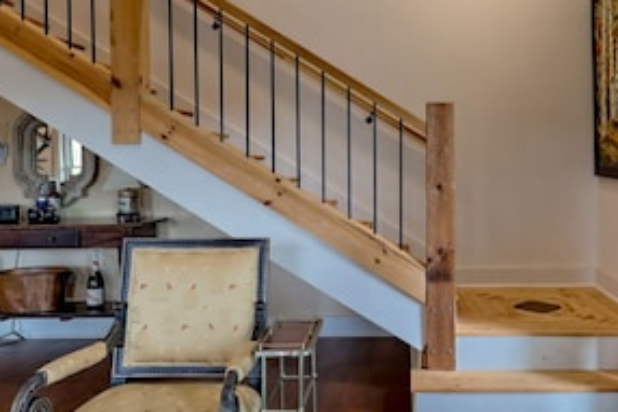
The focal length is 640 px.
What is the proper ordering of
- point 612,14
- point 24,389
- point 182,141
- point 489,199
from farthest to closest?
point 489,199, point 612,14, point 182,141, point 24,389

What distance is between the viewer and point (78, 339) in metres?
5.28

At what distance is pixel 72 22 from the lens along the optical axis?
16.6ft

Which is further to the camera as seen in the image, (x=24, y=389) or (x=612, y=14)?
(x=612, y=14)

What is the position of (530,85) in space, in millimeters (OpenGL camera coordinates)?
(1717, 937, -4706)

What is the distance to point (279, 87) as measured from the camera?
193 inches

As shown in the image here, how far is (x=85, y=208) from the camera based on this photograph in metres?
5.19

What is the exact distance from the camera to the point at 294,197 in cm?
342

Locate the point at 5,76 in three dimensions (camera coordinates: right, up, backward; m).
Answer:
(-1.53, 0.68, -3.53)

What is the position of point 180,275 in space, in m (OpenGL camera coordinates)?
(-0.52, -0.28, -2.84)

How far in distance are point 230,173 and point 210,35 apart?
190 cm

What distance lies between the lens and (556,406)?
3281mm

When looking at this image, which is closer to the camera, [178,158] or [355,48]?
[178,158]

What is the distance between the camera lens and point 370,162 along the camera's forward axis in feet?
16.0

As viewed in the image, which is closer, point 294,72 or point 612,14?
point 612,14

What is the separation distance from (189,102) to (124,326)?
8.27ft

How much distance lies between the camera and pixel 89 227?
4607mm

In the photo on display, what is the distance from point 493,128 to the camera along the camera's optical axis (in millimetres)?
4772

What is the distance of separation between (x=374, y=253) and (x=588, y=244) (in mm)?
2215

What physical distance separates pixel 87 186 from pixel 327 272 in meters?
2.48

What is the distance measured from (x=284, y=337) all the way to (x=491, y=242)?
2757 mm

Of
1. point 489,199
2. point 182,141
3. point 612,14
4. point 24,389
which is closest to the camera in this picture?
point 24,389

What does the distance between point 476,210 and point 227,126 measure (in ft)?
6.61
